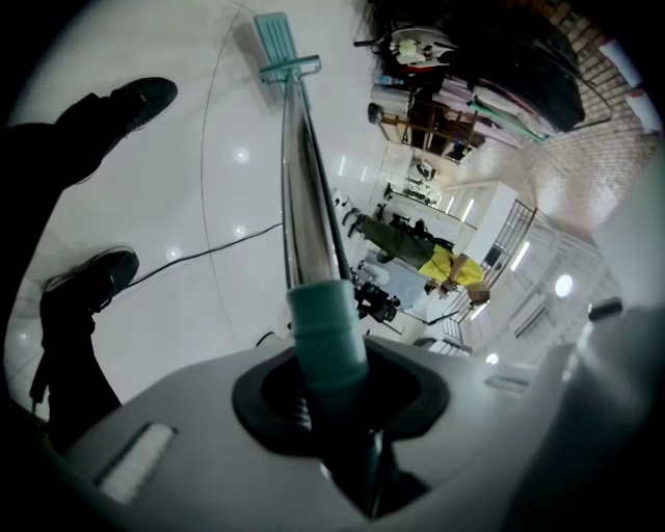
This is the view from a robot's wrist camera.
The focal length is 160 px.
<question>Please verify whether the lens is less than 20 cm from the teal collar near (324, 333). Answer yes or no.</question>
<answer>Yes</answer>
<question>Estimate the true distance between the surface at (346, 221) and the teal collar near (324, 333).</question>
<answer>151.8 cm</answer>
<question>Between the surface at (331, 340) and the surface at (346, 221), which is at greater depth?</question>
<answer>The surface at (346, 221)</answer>
